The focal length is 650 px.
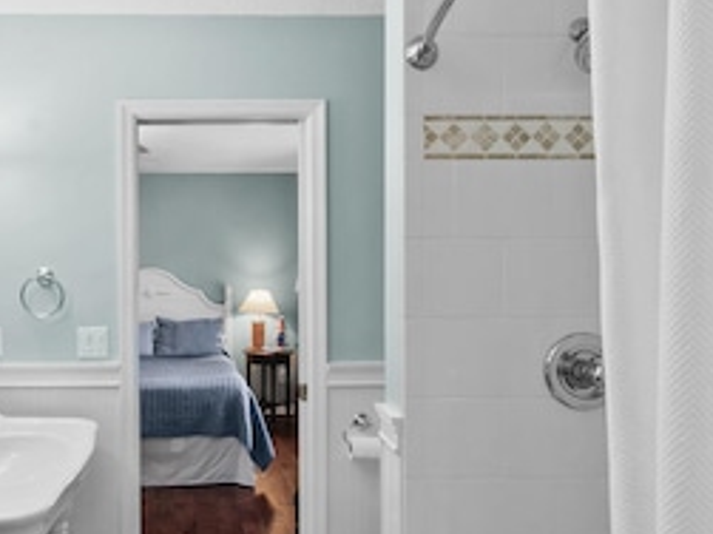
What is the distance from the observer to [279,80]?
2574 millimetres

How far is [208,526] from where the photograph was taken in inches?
134

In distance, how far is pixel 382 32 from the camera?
8.87 ft

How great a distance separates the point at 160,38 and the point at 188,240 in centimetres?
393

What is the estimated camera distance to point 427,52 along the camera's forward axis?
1.65 m

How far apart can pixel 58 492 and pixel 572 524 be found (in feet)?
4.05

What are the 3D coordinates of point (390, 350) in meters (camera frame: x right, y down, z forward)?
(0.06, 0.23, 1.83)

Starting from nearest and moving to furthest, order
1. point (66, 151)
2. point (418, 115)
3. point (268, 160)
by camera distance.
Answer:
point (418, 115) → point (66, 151) → point (268, 160)

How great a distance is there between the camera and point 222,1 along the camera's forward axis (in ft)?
7.94

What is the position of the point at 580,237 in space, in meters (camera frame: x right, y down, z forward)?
(0.49, -0.06, 1.75)

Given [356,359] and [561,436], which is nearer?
[561,436]

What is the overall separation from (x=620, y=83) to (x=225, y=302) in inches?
224

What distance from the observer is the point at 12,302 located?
2.26m

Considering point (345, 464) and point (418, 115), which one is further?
point (345, 464)

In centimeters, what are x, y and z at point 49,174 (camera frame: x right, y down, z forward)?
(-119, -36, 231)

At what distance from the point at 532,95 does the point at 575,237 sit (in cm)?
36

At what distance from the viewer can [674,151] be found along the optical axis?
0.70m

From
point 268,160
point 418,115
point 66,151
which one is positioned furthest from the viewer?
point 268,160

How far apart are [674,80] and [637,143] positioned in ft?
0.51

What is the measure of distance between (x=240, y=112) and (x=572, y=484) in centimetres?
168

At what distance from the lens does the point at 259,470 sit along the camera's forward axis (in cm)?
422

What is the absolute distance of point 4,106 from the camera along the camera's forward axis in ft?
7.46

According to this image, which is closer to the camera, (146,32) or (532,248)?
(532,248)
